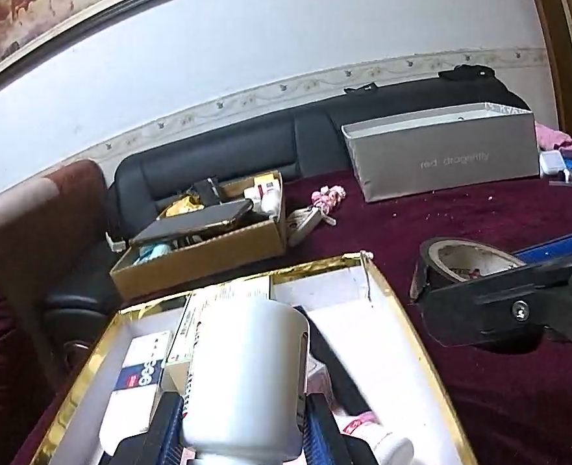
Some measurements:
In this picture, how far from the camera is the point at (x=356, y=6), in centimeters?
160.7 centimeters or so.

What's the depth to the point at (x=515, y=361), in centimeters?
About 22.4 centimeters.

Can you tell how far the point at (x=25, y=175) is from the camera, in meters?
The point at (x=25, y=175) sits about 1.876 meters away.

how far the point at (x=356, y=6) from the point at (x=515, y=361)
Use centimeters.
Estimated: 179.2 centimeters.

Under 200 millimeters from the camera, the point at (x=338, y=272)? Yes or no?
No.

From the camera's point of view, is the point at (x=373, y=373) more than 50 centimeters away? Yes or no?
No.

